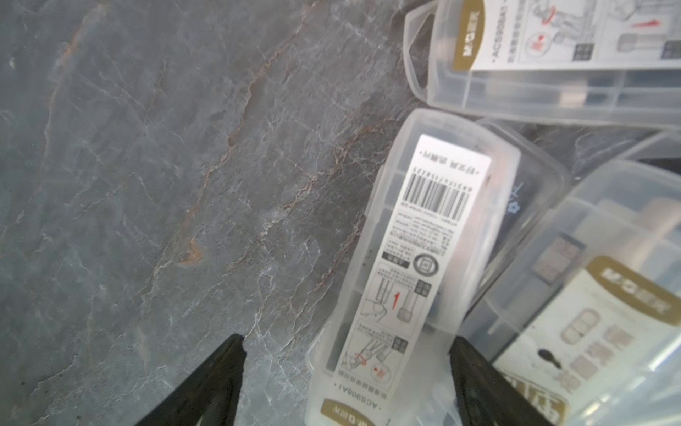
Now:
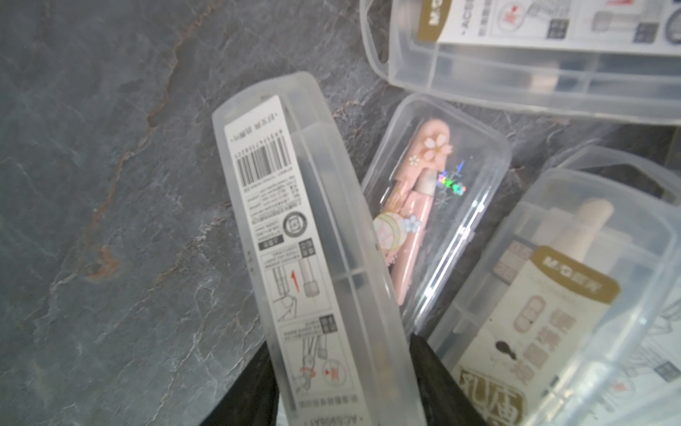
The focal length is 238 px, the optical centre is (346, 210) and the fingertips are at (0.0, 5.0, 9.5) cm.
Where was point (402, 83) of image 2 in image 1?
[439, 104]
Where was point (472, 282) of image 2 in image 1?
[507, 278]
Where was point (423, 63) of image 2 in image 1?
[458, 87]
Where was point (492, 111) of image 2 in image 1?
[522, 123]
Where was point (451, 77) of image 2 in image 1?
[484, 98]
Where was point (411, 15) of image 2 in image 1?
[447, 49]
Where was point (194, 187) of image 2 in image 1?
[260, 192]
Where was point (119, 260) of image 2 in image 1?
[202, 250]
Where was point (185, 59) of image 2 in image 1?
[257, 93]
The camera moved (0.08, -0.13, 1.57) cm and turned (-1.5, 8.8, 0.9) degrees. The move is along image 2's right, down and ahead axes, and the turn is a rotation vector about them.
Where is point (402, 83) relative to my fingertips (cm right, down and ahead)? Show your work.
Match in image 1: (439, 104)
Lens distortion: small
Corrected for the turn = (439, 104) rotated by (1.5, -8.8, -0.9) degrees = (398, 100)
Disparity in y = 100 − 83 = 17 px
Pixels from centre = 100 − 210 = -110 px
Depth = (focal length × move down − pixels from centre × move ahead) / disparity = (238 × (-0.13) − (-110) × 1.57) / 17 = (-30.94 − (-172.7)) / 17 = 141.76 / 17 = 8.3 cm
Right of the camera ≈ 2.0 cm
Down from the camera ≈ -4.2 cm
Offset = (right, down, depth) − fingertips = (2.0, -4.2, 8.3) − (0.0, 5.0, 9.5) = (2.0, -9.2, -1.2) cm
Is that point where the fingertips would close? no
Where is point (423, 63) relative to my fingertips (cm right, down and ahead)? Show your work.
Match in image 1: (458, 87)
Lens distortion: small
Corrected for the turn = (458, 87) rotated by (1.5, -8.8, -0.9) degrees = (415, 85)
Disparity in y = 85 − 63 = 22 px
Pixels from centre = 85 − 210 = -125 px
Depth = (focal length × move down − pixels from centre × move ahead) / disparity = (238 × (-0.13) − (-125) × 1.57) / 22 = (-30.94 − (-196.25)) / 22 = 165.31 / 22 = 7.5 cm
Right of the camera ≈ 2.4 cm
Down from the camera ≈ -4.3 cm
Offset = (right, down, depth) − fingertips = (2.4, -4.3, 7.5) − (0.0, 5.0, 9.5) = (2.4, -9.3, -2.0) cm
Is that point where the fingertips would close? no
